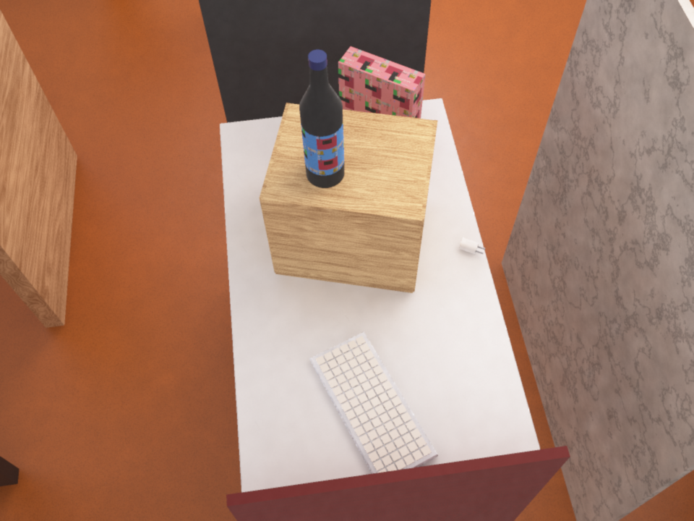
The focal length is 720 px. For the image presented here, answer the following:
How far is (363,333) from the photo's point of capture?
1.53 meters

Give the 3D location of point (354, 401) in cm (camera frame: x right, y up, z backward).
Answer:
(1.5, -28.5, -144.6)

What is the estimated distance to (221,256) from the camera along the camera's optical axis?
276.0 centimetres

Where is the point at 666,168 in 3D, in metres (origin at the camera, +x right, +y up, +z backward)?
(0.637, 0.183, -1.426)

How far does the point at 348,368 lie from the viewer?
1.48 metres

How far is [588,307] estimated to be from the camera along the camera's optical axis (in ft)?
6.30

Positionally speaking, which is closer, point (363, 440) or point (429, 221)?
point (363, 440)

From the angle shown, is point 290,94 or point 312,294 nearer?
point 312,294

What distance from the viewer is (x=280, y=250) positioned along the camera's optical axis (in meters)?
1.53

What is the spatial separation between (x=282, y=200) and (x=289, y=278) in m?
0.28

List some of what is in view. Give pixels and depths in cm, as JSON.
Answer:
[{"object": "plug", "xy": [470, 246], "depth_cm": 162.7}]

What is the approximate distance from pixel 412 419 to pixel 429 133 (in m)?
0.58

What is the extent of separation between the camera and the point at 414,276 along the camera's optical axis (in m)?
1.53

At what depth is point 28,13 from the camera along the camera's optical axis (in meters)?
3.50

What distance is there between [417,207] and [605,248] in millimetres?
647

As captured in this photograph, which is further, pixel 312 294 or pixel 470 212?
pixel 470 212

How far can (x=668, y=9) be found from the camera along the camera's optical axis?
1.35 m

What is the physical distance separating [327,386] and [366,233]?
326mm
